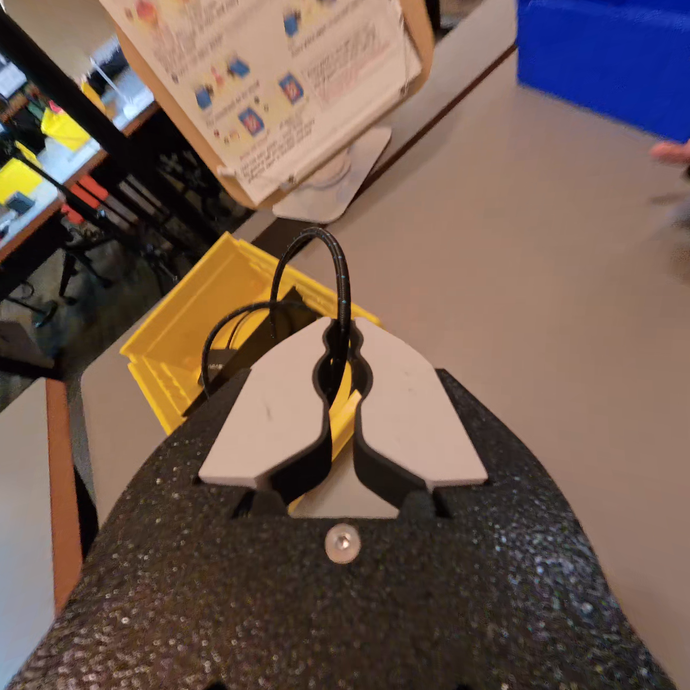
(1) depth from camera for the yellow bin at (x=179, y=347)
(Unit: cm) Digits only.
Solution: 42.5
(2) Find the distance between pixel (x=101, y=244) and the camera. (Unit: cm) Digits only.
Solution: 226.1
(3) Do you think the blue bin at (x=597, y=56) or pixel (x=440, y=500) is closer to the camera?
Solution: pixel (x=440, y=500)
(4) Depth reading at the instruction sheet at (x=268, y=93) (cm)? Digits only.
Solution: 35.7
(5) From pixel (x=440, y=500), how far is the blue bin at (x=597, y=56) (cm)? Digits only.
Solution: 54.1
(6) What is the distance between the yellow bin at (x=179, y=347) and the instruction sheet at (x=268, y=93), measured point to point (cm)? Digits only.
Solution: 35.4
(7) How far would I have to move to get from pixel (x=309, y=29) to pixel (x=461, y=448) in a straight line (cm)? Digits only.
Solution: 49.1
